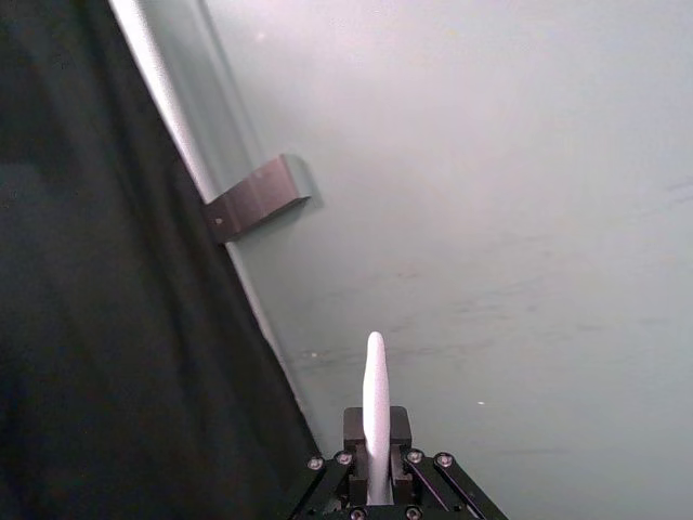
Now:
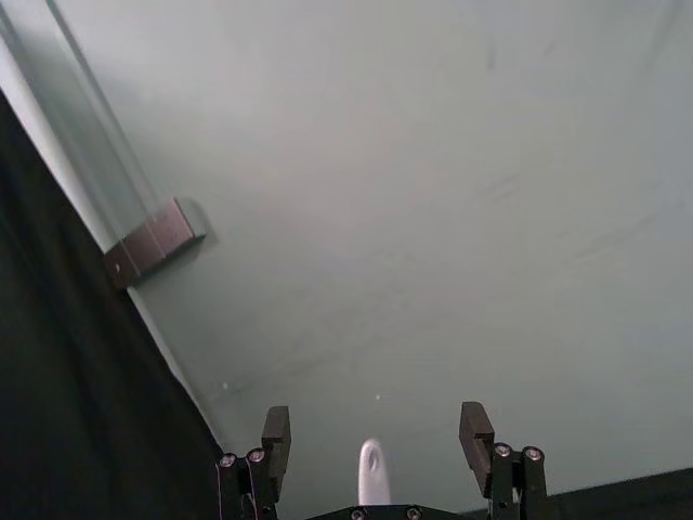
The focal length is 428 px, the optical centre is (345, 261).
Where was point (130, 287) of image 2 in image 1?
[229, 242]
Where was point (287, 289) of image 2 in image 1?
[393, 269]
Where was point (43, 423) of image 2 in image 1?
[143, 366]
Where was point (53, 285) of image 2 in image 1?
[158, 232]
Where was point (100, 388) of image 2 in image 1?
[194, 339]
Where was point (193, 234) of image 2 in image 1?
[297, 195]
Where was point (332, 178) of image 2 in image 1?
[466, 148]
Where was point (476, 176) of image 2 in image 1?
[667, 163]
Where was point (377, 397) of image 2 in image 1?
[481, 402]
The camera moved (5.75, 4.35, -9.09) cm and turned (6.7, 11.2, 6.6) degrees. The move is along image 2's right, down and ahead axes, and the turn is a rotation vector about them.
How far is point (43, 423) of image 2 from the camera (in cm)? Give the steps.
Match in image 1: (143, 366)
Lens distortion: small
Without the rotation = (143, 366) rotated by (-6.7, -11.2, -6.6) degrees = (36, 470)
Parallax in y = 470 - 423 = 47 px
Pixels from centre = 470 - 261 = 209 px
Depth = (focal length × move down - pixels from centre × move ahead) / parallax = (428 × 4.35 - 209 × (-9.09)) / 47 = (1861.8 - (-1899.81)) / 47 = 3761.61 / 47 = 80.0 cm
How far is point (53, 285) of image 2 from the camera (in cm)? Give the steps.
Match in image 1: (158, 232)
Lens distortion: small
Without the rotation = (158, 232) rotated by (-6.7, -11.2, -6.6) degrees = (48, 311)
Parallax in y = 311 - 285 = 26 px
Pixels from centre = 311 - 261 = 50 px
Depth = (focal length × move down - pixels from centre × move ahead) / parallax = (428 × 4.35 - 50 × (-9.09)) / 26 = (1861.8 - (-454.5)) / 26 = 2316.3 / 26 = 89.1 cm
